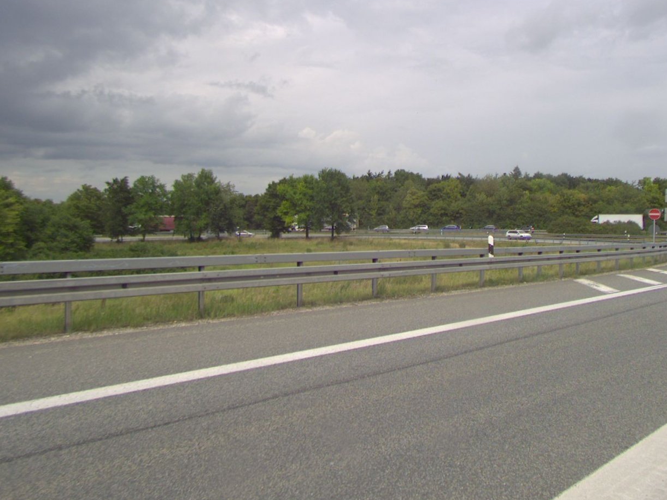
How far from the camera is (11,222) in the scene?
1884 inches

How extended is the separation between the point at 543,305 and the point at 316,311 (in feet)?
14.0

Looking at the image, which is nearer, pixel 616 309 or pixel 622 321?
pixel 622 321

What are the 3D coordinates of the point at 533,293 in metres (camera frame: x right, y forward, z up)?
(4.51, 12.01, -0.94)

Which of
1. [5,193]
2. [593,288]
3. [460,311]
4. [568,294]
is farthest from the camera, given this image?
[5,193]

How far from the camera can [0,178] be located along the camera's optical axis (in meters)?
52.5

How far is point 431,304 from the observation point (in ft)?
33.7

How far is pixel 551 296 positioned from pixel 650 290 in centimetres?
310

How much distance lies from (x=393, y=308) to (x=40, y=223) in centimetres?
5864

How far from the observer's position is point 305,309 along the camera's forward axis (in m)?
9.92

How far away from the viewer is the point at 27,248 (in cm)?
5486

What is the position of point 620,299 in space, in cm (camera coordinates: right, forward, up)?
(594, 1096, -98)

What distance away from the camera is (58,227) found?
194ft

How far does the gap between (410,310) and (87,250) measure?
58403mm

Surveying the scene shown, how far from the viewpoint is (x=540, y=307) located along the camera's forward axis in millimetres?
9749

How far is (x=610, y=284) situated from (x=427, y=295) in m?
5.46

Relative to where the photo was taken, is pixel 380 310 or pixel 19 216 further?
pixel 19 216

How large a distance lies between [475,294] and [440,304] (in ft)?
5.70

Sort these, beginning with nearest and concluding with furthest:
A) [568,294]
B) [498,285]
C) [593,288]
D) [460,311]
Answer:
[460,311] < [568,294] < [593,288] < [498,285]

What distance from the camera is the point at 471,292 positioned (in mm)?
12061

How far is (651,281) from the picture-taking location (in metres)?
14.8

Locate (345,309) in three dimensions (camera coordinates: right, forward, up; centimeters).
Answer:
(25, 955, -100)

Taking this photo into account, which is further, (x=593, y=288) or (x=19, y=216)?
(x=19, y=216)
